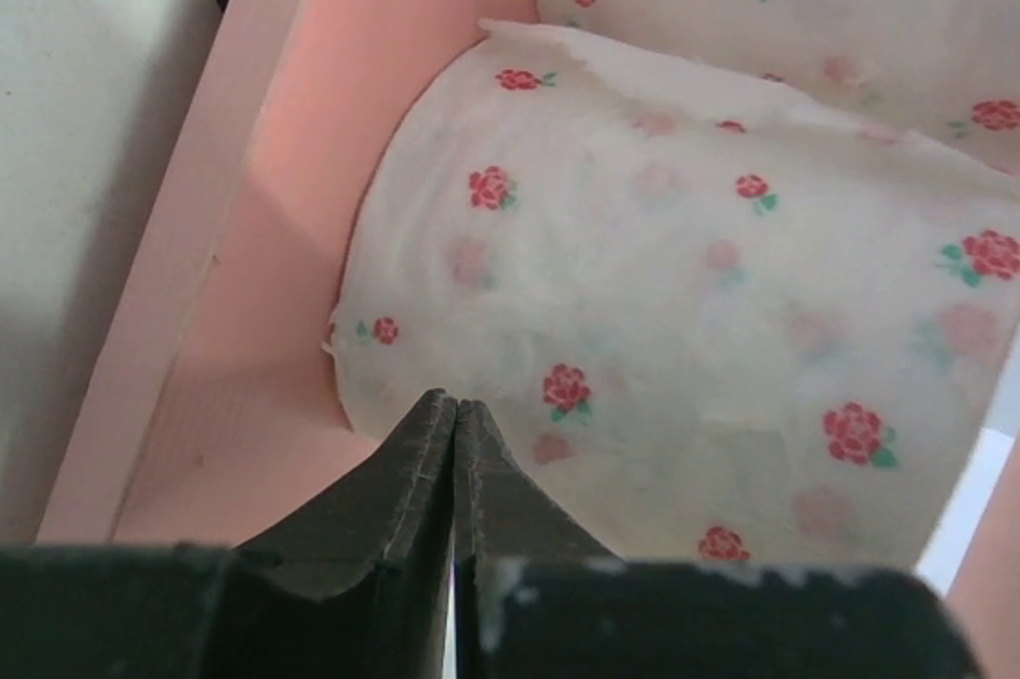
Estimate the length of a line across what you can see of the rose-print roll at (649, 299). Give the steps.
Actual size ≈ 11.5 cm
Opposite edges: (368, 196), (980, 421)
Apparent size = √((980 - 368)² + (421 - 196)²) = 652 px
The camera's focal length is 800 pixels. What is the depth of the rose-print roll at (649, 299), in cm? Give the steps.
Depth = focal length × actual size / apparent size = 800 × 11.5 / 652 = 14.1 cm
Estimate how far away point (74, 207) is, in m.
0.137
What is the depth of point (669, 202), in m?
0.145
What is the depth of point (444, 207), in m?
0.157
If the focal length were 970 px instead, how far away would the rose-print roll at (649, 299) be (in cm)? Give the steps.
Depth = focal length × actual size / apparent size = 970 × 11.5 / 652 = 17.1 cm
